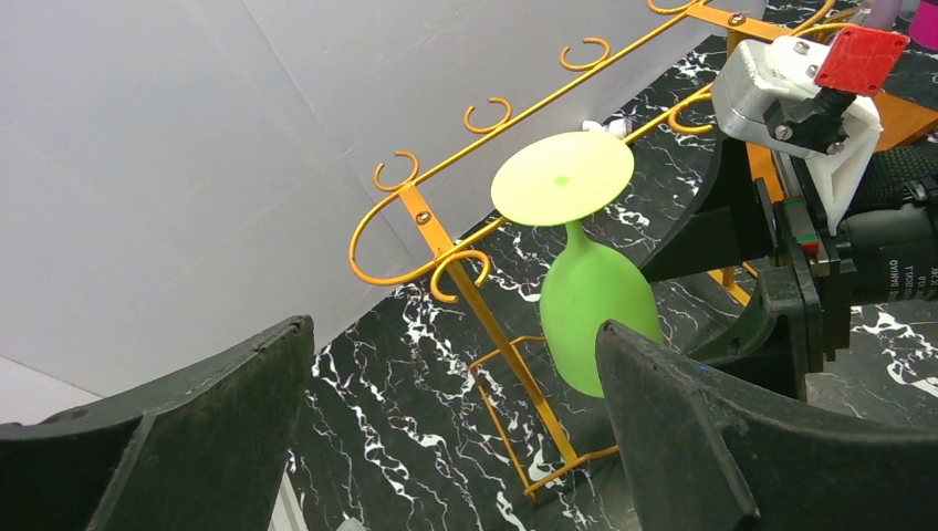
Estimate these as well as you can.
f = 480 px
What direction, left or right, puts the gripper in line with the rack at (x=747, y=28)?
(A) right
(B) left
(A) right
How far does the arm still need to advance before the fingertips are even with the rack?
(A) 3.8 inches
(B) 18.4 inches
(C) 1.7 inches
(D) 8.4 inches
(D) 8.4 inches
